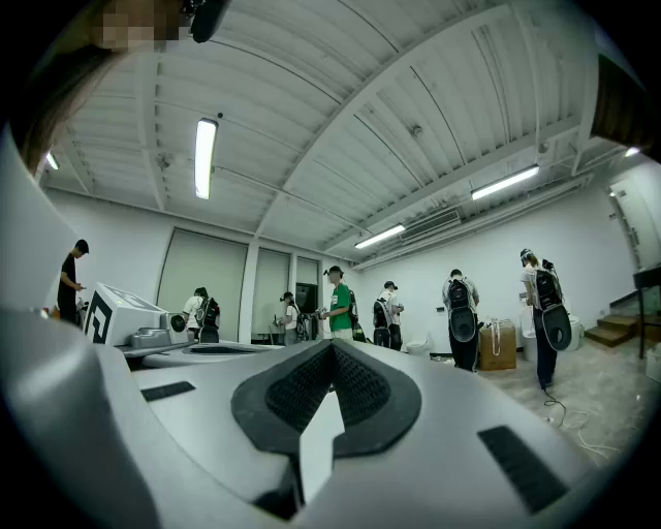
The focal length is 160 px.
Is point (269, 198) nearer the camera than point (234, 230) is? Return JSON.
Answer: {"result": true}
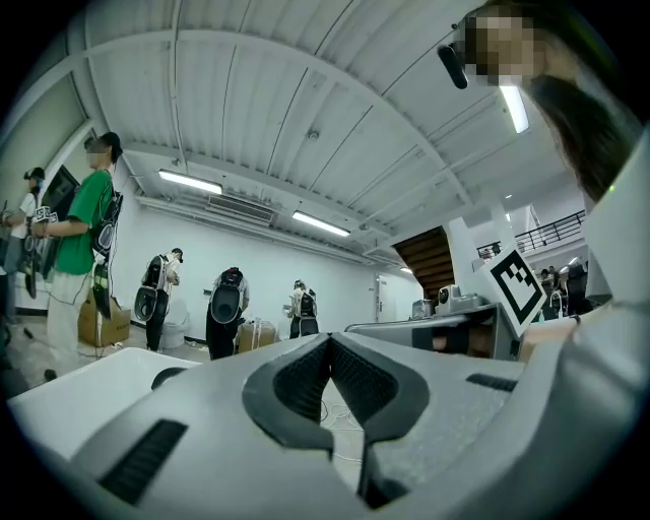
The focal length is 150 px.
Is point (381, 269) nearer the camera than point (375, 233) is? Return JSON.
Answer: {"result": false}
